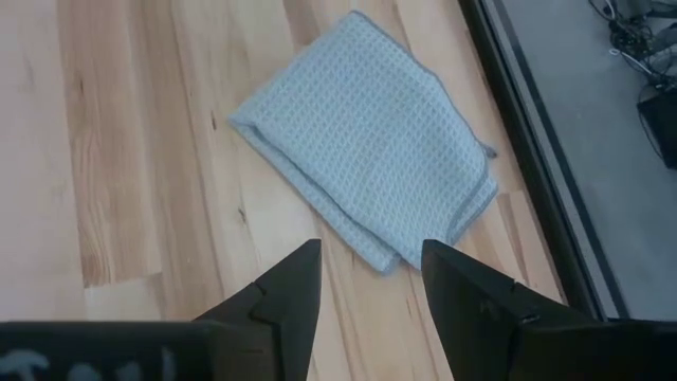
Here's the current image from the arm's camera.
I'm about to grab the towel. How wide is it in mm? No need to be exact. 220mm.
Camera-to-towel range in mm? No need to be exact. 312mm.
